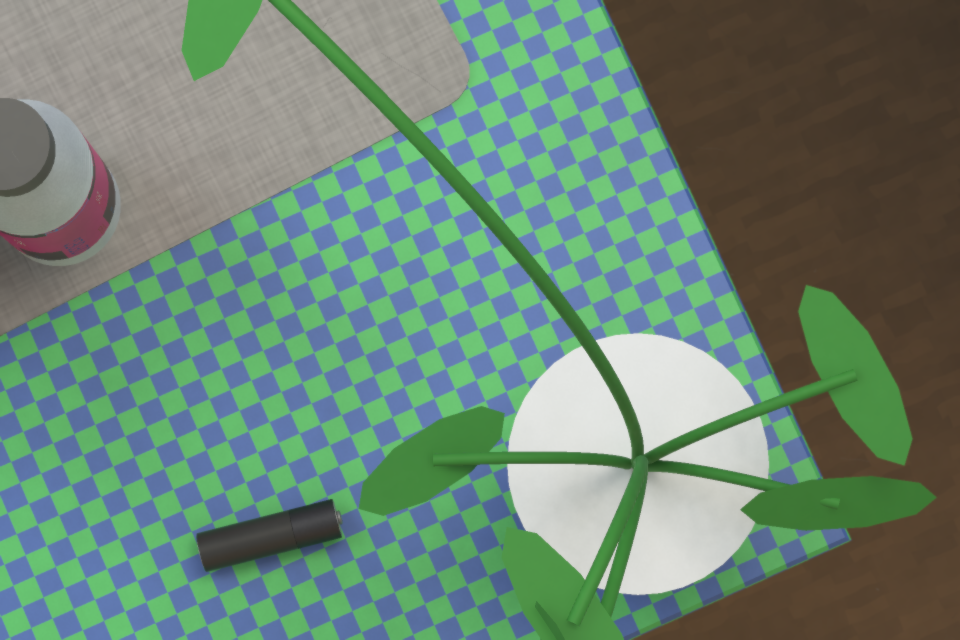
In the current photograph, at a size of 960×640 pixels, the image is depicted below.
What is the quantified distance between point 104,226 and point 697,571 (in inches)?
9.66

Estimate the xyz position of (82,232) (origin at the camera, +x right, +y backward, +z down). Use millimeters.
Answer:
(-138, -979, -30)

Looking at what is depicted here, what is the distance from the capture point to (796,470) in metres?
1.01

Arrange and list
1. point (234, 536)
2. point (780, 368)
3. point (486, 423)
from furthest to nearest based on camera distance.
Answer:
point (780, 368) > point (234, 536) > point (486, 423)

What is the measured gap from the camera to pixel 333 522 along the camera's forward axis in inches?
39.26

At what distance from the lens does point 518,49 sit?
103.2 centimetres

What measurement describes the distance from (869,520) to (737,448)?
0.207 ft

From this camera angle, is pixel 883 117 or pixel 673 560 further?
pixel 883 117

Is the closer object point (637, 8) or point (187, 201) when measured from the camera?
point (187, 201)

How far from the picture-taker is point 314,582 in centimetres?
100.9

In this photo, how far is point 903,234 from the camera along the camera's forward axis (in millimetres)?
1770

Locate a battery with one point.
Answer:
[269,535]

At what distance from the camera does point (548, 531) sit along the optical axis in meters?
0.93

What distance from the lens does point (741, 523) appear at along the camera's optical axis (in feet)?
3.06

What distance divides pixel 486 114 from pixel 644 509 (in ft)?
0.57

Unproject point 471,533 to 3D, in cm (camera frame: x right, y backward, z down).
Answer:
(-0.3, -101.1, 7.6)

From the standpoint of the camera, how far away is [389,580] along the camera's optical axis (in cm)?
100.9

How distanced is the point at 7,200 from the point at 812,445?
915 mm
